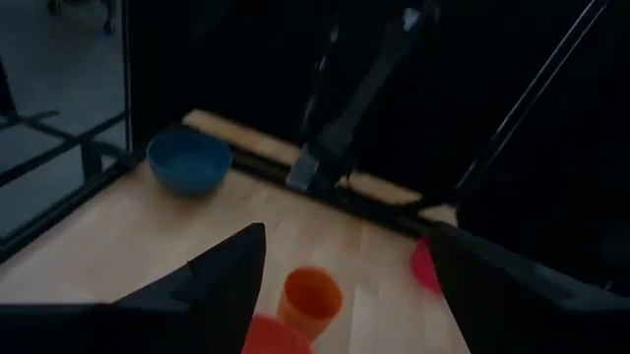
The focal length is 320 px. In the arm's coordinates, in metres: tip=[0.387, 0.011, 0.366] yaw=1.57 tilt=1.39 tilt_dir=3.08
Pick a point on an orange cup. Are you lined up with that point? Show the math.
Orange cup: pixel (311, 298)
Spot straight below the gripper: below the image
Offset right in the image ≈ 0.074 m
Offset up in the image ≈ 0.196 m
Image right, in the arm's axes = (cos(yaw), sin(yaw)) = (cos(1.57), sin(1.57)) = (0.001, 1.000)
Image up, in the arm's axes = (-sin(yaw), cos(yaw)) = (-1.000, 0.001)
Move = offset right * image right + offset up * image up = 0.074 * (0.001, 1.000) + 0.196 * (-1.000, 0.001) = (-0.196, 0.074) m
New position = tip + move = (0.387, 0.011) + (-0.196, 0.074) = (0.191, 0.085) m
Distance to move = sqrt((-0.196)^2 + 0.074^2) = 0.210 m
Lined up (within 0.02 m)? 0.210 >= 0.02, so no
